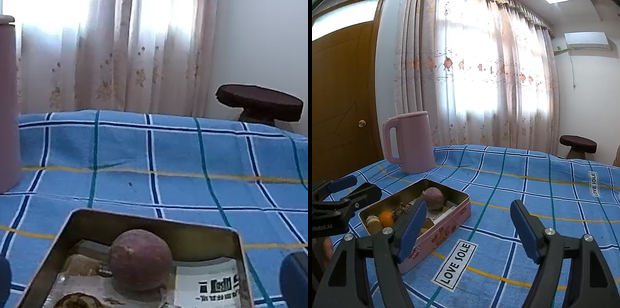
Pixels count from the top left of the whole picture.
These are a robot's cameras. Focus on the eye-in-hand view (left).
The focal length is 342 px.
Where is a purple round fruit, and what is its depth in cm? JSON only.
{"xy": [141, 260], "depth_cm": 24.6}
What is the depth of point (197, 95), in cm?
252.6
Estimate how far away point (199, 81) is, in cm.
248.3
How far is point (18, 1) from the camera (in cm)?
103.5
